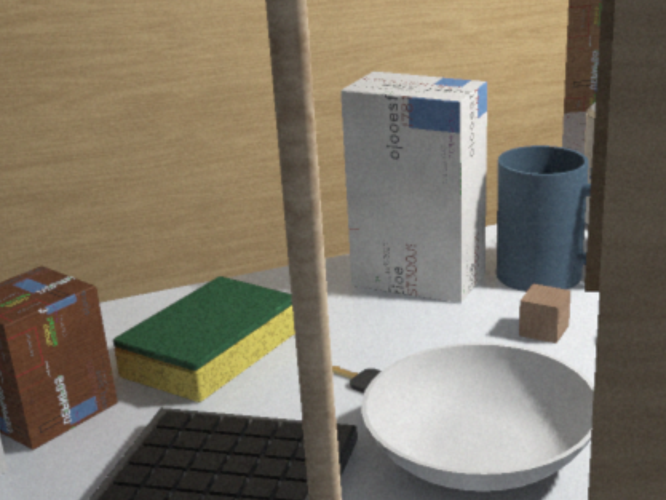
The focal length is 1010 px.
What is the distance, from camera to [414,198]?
2.557ft

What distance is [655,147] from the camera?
0.289 metres

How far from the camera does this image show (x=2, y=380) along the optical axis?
64.3cm

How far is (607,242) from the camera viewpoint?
30.1 centimetres

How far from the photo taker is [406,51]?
1.118m

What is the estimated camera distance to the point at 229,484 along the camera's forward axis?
1.890ft

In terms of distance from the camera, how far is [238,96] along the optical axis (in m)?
1.074

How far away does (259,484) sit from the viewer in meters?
0.574

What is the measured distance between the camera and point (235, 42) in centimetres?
105.2
